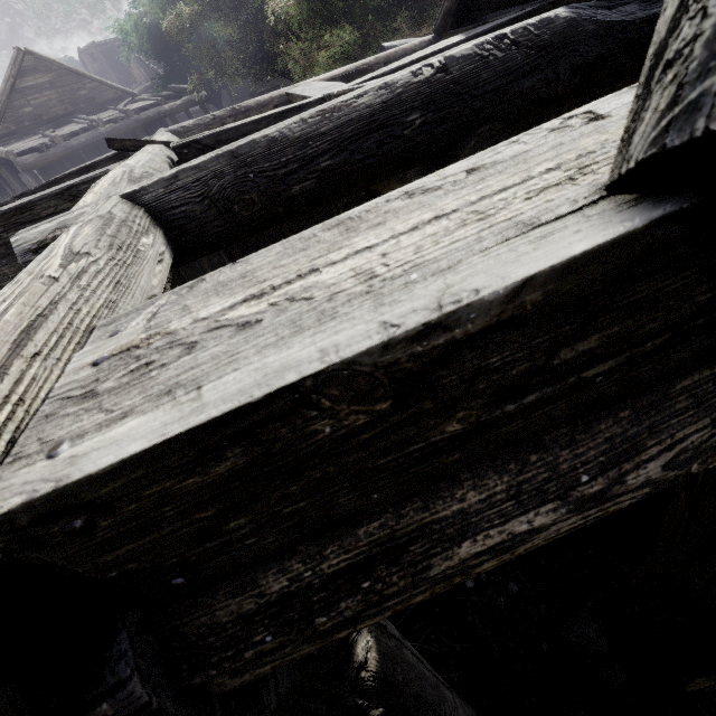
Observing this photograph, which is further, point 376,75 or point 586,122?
point 376,75

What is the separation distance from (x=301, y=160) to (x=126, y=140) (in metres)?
3.37

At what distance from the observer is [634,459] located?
28.0 inches

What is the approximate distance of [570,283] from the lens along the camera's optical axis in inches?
17.8

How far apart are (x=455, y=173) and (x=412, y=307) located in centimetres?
46

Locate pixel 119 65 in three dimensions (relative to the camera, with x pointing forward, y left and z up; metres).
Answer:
(52.28, 34.88, 42.72)

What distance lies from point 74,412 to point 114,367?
0.32 feet

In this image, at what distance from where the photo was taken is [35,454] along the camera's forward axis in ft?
1.55

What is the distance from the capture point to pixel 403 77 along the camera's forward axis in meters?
1.75

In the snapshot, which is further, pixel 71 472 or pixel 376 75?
pixel 376 75

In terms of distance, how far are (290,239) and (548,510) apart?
2.53ft

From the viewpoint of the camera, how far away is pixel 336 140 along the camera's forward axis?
1748 mm

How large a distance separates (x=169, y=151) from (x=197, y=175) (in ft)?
9.34

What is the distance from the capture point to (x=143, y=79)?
39.1m

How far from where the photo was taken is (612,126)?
658 mm

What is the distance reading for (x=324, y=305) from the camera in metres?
0.53

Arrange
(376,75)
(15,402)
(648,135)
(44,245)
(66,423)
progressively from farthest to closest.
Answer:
(376,75) > (44,245) > (15,402) > (66,423) > (648,135)

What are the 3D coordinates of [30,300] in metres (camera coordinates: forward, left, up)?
(0.93, 0.85, 0.15)

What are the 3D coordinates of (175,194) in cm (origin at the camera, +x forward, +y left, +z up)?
(172, 88, 79)

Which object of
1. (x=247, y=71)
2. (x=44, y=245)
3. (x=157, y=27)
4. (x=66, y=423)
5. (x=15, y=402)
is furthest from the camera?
(x=157, y=27)

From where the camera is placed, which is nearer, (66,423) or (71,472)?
(71,472)

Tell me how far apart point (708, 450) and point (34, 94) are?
28.3 metres

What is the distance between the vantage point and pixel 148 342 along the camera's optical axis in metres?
0.63
